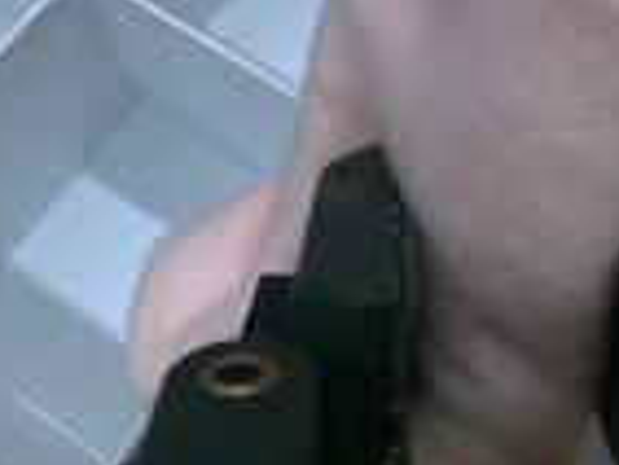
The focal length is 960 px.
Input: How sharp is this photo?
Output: The photo is blurry and low in detail.
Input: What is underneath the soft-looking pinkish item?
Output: A pale divided container
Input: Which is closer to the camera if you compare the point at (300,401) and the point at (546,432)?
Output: point at (300,401)
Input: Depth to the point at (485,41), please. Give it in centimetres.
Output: 7.8
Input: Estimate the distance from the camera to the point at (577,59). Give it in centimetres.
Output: 7.3
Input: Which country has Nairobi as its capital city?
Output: Kenya
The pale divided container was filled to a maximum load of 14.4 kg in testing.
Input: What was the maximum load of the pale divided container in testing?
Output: 14.4 kg
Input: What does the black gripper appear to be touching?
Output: A large pinkish, soft-looking item
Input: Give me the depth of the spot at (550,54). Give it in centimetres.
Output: 7.4
